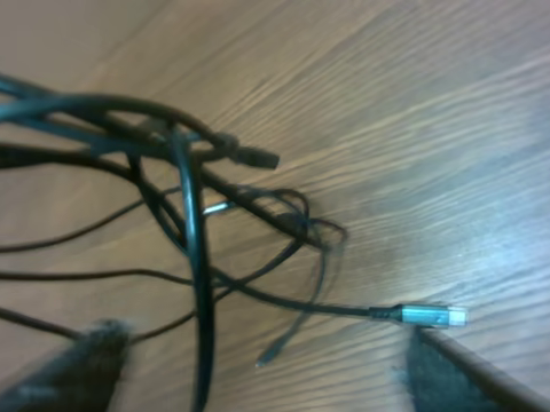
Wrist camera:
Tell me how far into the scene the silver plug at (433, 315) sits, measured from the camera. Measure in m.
0.303
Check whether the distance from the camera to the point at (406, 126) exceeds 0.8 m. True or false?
false
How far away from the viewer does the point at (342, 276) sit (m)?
0.354
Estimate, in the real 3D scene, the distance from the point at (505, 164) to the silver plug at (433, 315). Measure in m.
0.135
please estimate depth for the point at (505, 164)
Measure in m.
0.297
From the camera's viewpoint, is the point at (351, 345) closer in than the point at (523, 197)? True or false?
false
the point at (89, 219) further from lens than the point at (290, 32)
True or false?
true
